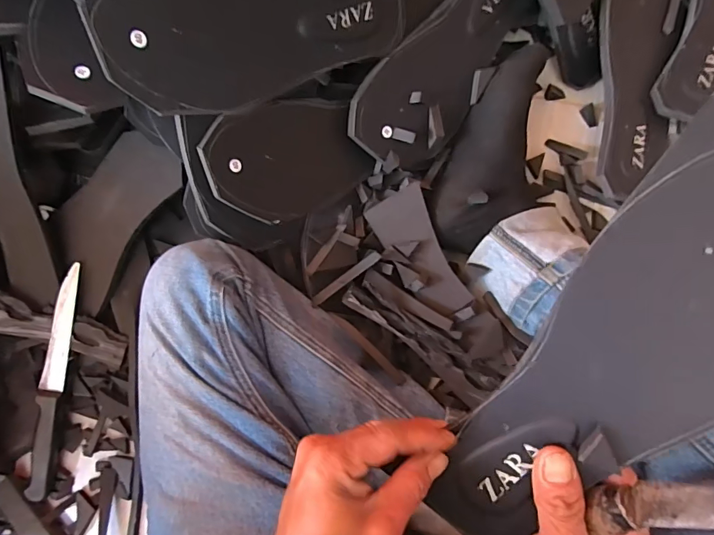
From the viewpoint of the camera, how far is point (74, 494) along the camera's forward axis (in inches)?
17.79

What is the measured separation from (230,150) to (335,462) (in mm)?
260

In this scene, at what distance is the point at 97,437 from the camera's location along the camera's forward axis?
0.46 meters

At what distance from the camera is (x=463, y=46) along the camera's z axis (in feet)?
1.45

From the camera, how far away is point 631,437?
235 millimetres

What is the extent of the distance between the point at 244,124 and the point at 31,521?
47.4 cm

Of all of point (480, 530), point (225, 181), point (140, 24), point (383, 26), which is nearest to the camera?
point (480, 530)

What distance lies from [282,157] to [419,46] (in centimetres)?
17.1

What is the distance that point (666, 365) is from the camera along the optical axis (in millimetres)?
225

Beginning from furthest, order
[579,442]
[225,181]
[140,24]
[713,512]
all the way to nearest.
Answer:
[225,181]
[140,24]
[579,442]
[713,512]

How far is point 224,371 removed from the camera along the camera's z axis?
0.35m

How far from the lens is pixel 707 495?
0.20 metres

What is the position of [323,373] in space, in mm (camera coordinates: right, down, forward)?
(-31, 94, 382)

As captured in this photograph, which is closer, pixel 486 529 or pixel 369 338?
pixel 486 529

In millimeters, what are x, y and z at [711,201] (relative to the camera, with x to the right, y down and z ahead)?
(161, -30, 210)

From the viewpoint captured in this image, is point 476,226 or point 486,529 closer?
point 486,529

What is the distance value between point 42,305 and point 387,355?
36.6 cm

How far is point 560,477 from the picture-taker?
0.24 meters

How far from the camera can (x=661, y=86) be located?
0.47m

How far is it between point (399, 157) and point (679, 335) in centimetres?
28.5

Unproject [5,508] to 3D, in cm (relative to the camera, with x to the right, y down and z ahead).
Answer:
(-38.4, 26.3, 44.4)

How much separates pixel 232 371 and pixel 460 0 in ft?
1.33

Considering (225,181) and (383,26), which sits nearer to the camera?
(225,181)
